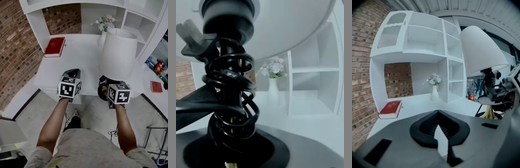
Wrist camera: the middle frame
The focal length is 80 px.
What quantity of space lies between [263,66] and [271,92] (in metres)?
0.187

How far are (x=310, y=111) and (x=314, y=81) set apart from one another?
27.9 cm

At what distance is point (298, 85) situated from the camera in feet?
2.214

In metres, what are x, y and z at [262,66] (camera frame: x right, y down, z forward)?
(0.019, -0.126, 0.586)

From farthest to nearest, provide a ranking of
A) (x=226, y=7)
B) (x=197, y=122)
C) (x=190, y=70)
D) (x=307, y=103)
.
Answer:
1. (x=190, y=70)
2. (x=307, y=103)
3. (x=197, y=122)
4. (x=226, y=7)

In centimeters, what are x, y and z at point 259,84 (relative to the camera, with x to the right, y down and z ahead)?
(-1.0, 1.2, 121.1)

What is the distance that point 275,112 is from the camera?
50.4 cm

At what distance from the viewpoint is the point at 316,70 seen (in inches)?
14.49

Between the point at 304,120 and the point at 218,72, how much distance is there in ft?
1.573

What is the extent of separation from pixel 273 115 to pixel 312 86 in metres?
0.406

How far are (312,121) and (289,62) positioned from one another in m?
0.318

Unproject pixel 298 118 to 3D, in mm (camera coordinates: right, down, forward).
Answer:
(215, 183, 424)

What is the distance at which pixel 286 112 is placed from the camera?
0.488 m

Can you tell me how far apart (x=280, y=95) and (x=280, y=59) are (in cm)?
24.6

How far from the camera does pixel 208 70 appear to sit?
7.5 centimetres

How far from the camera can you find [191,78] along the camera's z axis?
68.3 centimetres

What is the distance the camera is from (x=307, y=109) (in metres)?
0.472

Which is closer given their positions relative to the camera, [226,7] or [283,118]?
[226,7]

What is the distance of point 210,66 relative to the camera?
7.3 cm

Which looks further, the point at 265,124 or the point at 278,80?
the point at 278,80

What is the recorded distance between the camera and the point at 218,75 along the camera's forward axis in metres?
0.072

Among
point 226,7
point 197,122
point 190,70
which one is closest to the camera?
point 226,7

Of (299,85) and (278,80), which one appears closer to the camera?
(278,80)
